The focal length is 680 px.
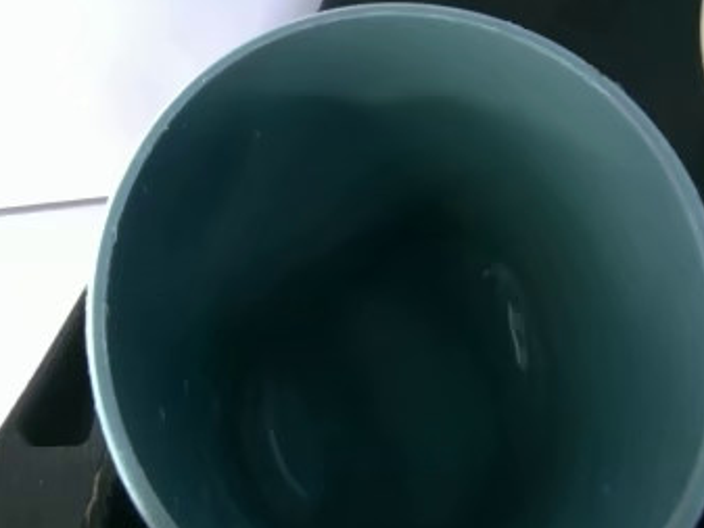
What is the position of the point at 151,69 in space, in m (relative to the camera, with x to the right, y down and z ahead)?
(-0.097, -0.094, 0.320)

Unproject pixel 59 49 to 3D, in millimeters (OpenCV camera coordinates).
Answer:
(-133, -98, 299)

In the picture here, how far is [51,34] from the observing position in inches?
11.54

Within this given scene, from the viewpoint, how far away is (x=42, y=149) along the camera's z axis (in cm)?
32.7

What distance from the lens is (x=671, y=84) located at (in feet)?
0.731

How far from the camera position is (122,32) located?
0.304 metres

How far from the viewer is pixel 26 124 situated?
1.034ft

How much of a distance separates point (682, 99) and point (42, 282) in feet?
1.037

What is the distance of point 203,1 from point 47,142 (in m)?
0.104

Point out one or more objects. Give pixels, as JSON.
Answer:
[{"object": "teal-green cup", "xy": [412, 314]}]

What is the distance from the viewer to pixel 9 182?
13.04 inches

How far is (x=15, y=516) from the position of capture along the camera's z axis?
0.069 m

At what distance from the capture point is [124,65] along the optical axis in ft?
1.031
